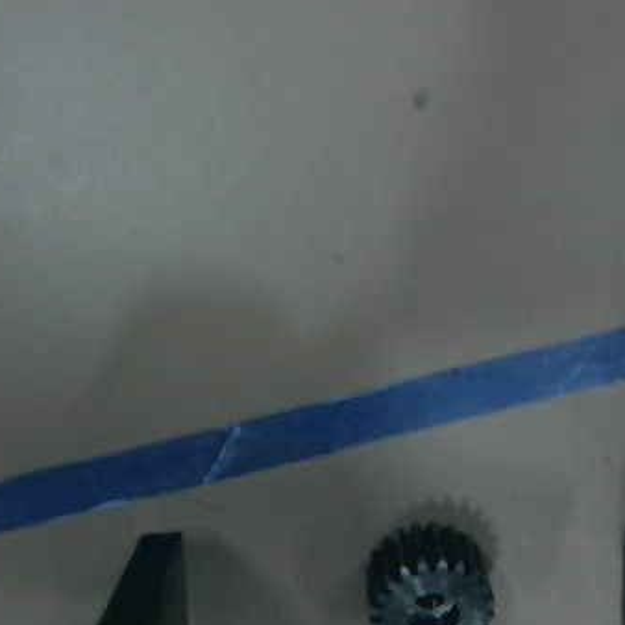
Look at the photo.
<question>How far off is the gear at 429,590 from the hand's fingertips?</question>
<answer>0.013 meters</answer>
